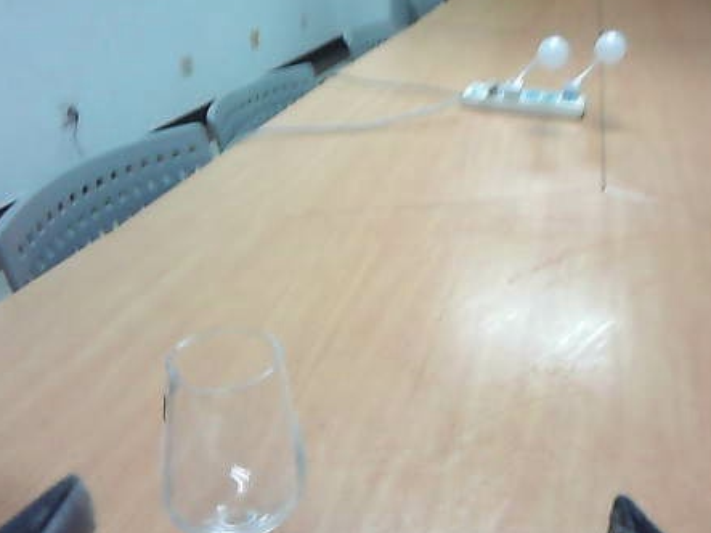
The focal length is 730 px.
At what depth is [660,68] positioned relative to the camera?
2.079 metres

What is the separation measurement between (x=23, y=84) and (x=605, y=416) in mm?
2785

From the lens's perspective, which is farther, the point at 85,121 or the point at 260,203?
the point at 85,121

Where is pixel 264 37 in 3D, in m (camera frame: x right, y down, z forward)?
(-0.587, -1.468, 4.656)

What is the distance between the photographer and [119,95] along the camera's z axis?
342.5cm

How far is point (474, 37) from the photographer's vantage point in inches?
97.94

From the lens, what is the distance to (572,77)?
196.7cm

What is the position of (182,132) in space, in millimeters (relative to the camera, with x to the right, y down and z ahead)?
(-317, -247, 1354)

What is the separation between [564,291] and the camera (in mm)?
902

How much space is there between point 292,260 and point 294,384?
0.901 feet

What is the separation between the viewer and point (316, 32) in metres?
5.363

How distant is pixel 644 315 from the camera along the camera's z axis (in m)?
0.847

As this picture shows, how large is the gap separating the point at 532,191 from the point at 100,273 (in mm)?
681

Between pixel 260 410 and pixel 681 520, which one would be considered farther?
pixel 681 520

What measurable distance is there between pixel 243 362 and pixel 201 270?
1.907ft

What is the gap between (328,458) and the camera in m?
0.647

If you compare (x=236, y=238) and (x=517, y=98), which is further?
(x=517, y=98)

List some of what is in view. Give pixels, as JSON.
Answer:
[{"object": "stemmed glass", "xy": [231, 451]}]
